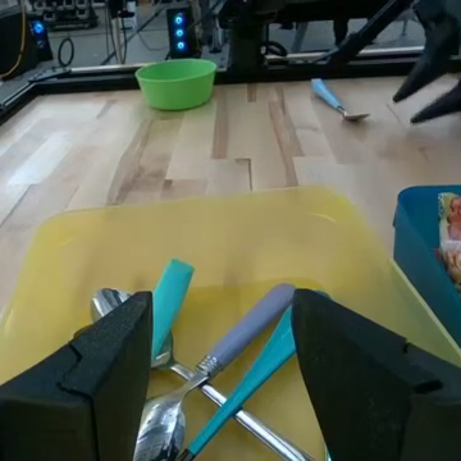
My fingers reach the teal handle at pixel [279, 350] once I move 2 inches right, 3 inches down and 4 inches forward.
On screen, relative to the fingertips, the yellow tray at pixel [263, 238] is higher.
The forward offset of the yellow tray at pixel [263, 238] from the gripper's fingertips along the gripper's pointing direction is 6 inches.
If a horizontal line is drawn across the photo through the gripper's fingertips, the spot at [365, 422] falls below it.
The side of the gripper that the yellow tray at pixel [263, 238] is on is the right.
